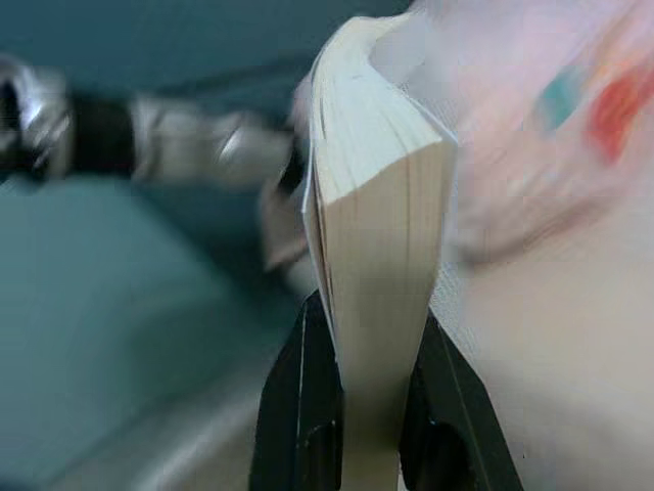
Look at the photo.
Q: Next, the distance between the spot at pixel x=418, y=320 and the spot at pixel x=373, y=311. Use centimeters.
A: 0.8 centimetres
Q: How far is the spot at pixel x=342, y=306 from me, looking through this camera?
a. 12.0 centimetres b. 3.1 centimetres c. 6.1 centimetres
A: c
Q: What depth would a depth sensor at the camera report for the spot at pixel x=418, y=320?
a. 10.4 centimetres b. 6.4 centimetres
A: b
Q: what is distance of the spot at pixel x=345, y=371 to the camera
a. 6.7 centimetres b. 3.4 centimetres c. 13.1 centimetres
A: a
Q: depth of the spot at pixel x=293, y=368
a. 6.8 centimetres b. 10.0 centimetres c. 4.7 centimetres
A: a
Q: From the camera's point of view, which is nearer: the spot at pixel x=44, y=131 or the spot at pixel x=383, y=94?
a. the spot at pixel x=383, y=94 b. the spot at pixel x=44, y=131
A: a
Q: What distance is the spot at pixel x=373, y=311 from the camera at?
a. 2.9 centimetres b. 6.2 centimetres c. 0.6 centimetres d. 1.3 centimetres
A: b
Q: Estimate the true distance between the spot at pixel x=293, y=368 and the spot at pixel x=44, y=131.
a. 25.4 centimetres b. 17.5 centimetres
A: a
